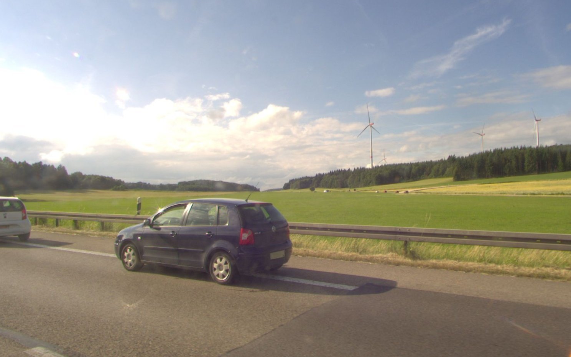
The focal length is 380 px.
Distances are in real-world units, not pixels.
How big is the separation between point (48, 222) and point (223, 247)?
16.3 m

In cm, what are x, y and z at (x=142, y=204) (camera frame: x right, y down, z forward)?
(-524, 94, 1415)

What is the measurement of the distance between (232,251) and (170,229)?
151 cm

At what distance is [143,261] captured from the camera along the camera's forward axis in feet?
24.9

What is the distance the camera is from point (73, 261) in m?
8.93

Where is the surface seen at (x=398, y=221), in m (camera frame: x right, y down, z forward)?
(12.15, 4.47, 39.73)

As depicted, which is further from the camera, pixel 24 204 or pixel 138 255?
pixel 24 204

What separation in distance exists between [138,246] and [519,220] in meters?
40.9

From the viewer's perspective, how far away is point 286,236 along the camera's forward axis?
277 inches

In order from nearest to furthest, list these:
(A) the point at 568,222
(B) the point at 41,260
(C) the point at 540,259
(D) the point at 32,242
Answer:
(B) the point at 41,260, (C) the point at 540,259, (D) the point at 32,242, (A) the point at 568,222

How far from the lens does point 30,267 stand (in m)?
8.12

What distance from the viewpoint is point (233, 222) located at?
644 centimetres

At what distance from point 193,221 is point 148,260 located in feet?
4.20

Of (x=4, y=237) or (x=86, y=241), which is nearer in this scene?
(x=86, y=241)

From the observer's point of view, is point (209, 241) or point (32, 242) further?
point (32, 242)

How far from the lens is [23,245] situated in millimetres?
11703

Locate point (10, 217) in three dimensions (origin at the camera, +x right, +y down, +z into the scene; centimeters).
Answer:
(-893, 124, 1276)

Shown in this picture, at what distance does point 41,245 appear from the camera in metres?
11.7

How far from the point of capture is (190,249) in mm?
6825

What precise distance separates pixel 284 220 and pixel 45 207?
17136mm

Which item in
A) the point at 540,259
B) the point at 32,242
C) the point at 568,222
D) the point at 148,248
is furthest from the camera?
the point at 568,222

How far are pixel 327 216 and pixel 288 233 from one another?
44.2 m

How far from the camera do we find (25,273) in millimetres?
7603
